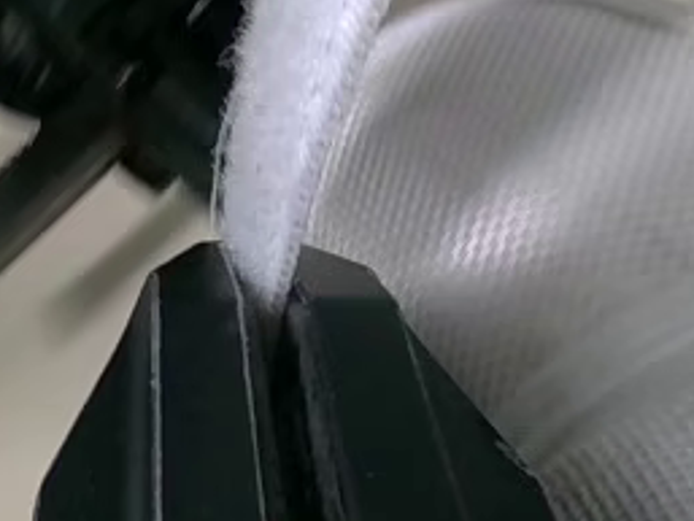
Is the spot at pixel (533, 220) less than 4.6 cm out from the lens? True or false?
false
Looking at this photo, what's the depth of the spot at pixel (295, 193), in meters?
0.077 m
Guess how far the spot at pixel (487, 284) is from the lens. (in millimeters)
110 mm
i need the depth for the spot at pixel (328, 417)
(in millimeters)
68 mm
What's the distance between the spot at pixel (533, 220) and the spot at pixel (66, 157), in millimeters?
82 mm
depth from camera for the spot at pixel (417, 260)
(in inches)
4.6 in
